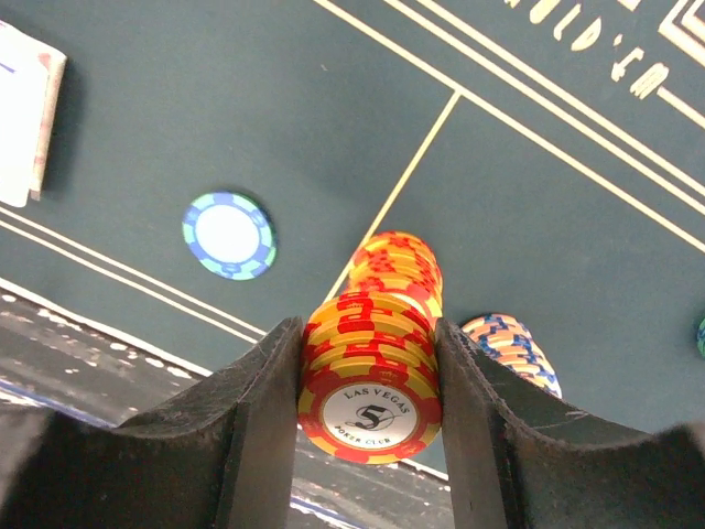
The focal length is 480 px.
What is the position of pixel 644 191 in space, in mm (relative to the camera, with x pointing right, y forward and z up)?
(127, 202, 32)

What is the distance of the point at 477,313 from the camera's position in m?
0.237

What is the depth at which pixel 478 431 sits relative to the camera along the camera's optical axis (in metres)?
0.087

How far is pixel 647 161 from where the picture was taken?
0.196 metres

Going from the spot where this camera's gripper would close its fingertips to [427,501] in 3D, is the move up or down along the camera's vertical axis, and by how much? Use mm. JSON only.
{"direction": "down", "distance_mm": 125}

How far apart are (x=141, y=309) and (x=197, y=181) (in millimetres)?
80

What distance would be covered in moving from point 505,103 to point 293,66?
0.281 feet

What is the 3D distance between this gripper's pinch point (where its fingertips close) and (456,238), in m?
0.093

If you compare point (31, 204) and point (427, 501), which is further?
point (427, 501)

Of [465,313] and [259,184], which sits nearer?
[259,184]

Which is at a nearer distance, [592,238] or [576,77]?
[576,77]

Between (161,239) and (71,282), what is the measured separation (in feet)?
0.189

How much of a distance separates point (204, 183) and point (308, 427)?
128mm

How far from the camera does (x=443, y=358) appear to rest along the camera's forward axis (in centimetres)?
13.0

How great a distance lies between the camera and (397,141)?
0.659 ft

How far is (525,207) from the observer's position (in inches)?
8.25

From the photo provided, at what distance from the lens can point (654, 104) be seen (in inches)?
7.29

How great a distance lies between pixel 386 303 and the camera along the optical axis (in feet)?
0.441

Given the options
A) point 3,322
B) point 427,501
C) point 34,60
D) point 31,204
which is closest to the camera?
point 34,60

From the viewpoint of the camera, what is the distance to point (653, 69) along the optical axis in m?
0.180

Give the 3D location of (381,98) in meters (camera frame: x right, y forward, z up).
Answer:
(0.012, 0.193, 0.067)

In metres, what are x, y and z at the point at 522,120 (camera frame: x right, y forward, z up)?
(0.070, 0.193, 0.059)

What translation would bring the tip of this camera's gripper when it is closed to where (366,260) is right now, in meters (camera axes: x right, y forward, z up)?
(0.001, 0.057, 0.030)

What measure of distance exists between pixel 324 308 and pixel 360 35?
4.32 inches

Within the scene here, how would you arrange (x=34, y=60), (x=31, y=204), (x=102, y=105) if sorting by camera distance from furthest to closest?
(x=31, y=204) > (x=102, y=105) > (x=34, y=60)

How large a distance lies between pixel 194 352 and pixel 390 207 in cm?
13.4

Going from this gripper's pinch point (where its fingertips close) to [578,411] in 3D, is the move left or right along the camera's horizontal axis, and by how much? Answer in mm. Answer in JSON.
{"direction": "right", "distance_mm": 33}
